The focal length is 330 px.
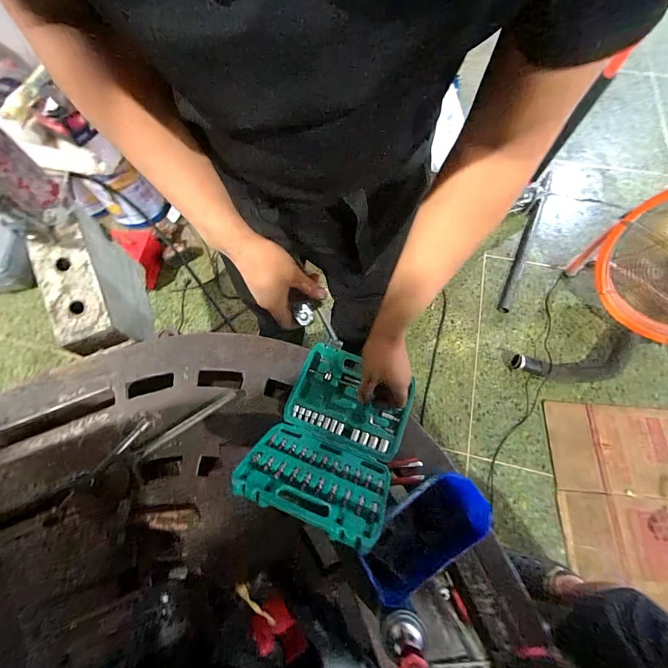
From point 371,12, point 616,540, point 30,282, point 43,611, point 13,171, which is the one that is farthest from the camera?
point 30,282

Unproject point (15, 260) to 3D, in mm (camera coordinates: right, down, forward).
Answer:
(-1348, -312, 1386)

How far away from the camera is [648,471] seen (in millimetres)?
1070

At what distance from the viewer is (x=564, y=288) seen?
1.316m

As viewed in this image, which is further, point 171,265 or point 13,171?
point 171,265

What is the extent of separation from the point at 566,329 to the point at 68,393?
1605 mm

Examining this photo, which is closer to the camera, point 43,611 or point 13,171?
point 43,611

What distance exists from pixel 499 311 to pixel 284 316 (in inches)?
44.64

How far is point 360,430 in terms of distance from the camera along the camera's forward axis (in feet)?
2.208

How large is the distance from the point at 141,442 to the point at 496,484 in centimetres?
104.8

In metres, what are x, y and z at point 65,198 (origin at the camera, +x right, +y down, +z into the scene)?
(-0.678, -0.342, 0.827)

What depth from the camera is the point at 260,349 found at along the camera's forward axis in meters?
0.756

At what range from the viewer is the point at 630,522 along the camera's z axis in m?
1.030

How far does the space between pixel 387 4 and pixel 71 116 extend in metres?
1.352

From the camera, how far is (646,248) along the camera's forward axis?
121.7cm

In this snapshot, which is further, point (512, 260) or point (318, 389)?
point (512, 260)

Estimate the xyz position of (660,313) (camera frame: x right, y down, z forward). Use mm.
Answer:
(1168, -73, 1170)

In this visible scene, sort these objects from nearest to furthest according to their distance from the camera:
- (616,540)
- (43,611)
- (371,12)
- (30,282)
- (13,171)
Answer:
(371,12) → (43,611) → (13,171) → (616,540) → (30,282)

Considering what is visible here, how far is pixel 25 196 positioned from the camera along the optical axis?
737 millimetres

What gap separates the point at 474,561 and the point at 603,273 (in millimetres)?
1164

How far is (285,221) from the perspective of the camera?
53.3cm

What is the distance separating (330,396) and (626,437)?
110.6 cm

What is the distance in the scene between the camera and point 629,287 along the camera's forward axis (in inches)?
49.51
